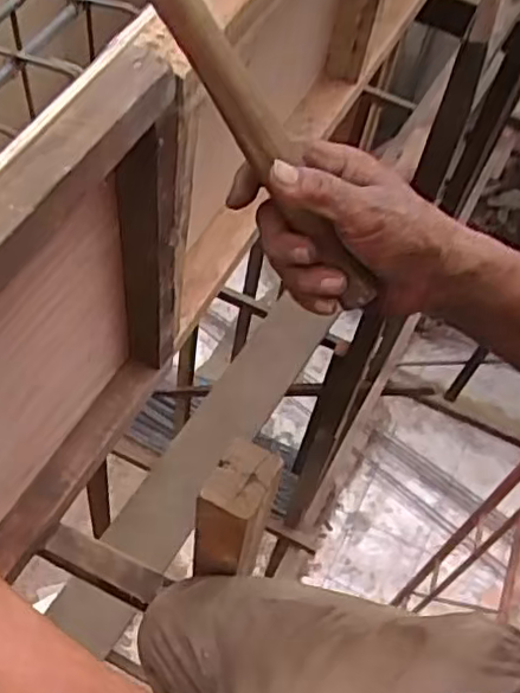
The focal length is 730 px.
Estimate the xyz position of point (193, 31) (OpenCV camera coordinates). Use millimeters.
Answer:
(-38, -163, 414)

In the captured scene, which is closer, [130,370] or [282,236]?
[282,236]

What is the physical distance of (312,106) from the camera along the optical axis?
1.188m

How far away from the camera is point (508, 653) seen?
517 millimetres

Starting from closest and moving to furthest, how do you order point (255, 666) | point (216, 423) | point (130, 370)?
point (255, 666) → point (130, 370) → point (216, 423)

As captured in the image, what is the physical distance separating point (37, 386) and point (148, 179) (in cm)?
21.7

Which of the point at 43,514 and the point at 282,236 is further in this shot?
the point at 43,514

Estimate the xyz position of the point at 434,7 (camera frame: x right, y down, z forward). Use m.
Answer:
(0.305, -0.604, 1.509)

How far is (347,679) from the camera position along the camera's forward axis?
515 mm

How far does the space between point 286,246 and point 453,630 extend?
308mm

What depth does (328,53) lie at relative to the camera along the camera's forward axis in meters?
1.164

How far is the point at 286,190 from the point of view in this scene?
1.407 feet

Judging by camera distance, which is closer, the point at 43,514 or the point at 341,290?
the point at 341,290

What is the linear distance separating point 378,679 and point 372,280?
0.920ft

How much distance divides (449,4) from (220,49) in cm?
126.4

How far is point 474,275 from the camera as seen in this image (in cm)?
47.0

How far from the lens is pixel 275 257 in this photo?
0.460 m

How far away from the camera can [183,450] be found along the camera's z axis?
1984mm

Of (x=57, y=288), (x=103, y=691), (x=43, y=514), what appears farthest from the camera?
(x=43, y=514)

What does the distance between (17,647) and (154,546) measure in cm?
153.4

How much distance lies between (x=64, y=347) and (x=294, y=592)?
0.321m

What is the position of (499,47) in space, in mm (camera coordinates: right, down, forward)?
(403, -503, 1439)

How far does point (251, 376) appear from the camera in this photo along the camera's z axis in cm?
222.0
